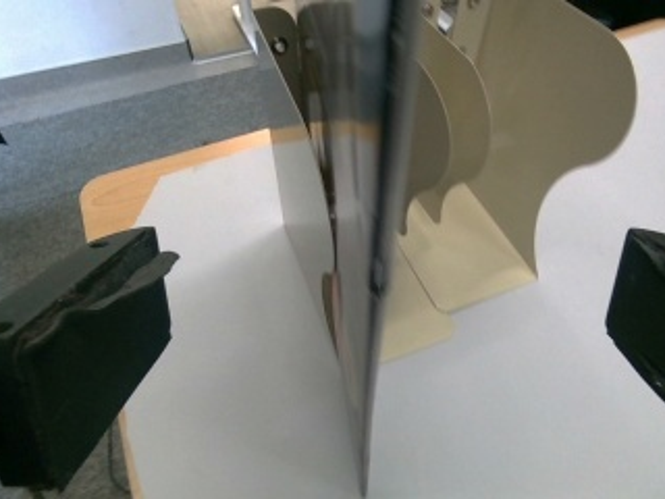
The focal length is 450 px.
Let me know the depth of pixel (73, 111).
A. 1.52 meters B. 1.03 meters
A. 1.52 meters
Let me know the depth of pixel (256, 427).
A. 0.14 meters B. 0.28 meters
B. 0.28 meters
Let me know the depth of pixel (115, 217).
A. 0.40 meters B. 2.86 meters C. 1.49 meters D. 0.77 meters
A. 0.40 meters
